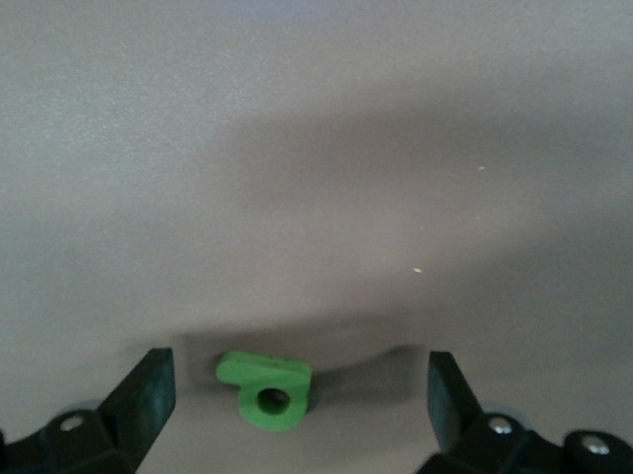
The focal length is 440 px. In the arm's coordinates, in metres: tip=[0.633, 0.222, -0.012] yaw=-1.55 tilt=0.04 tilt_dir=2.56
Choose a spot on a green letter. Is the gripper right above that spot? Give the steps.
Green letter: pixel (269, 390)
Going straight down, the gripper lands at: (305, 362)
Gap right in the picture ~ -0.012 m
Gap up in the picture ~ -0.006 m
Picture right, in the arm's axes = (cos(yaw), sin(yaw)) = (cos(-1.55), sin(-1.55)) = (0.021, -1.000)
Picture up, in the arm's axes = (-sin(yaw), cos(yaw)) = (1.000, 0.021)
Move = gap right * picture right + gap up * picture up = -0.012 * (0.021, -1.000) + (-0.006) * (1.000, 0.021) = (-0.006, 0.012) m
New position = tip + move = (0.633, 0.222) + (-0.006, 0.012) = (0.627, 0.234) m
Distance to move = sqrt((-0.006)**2 + 0.012**2) = 0.013 m
Lined up (within 0.02 m)? 0.013 < 0.02, so yes
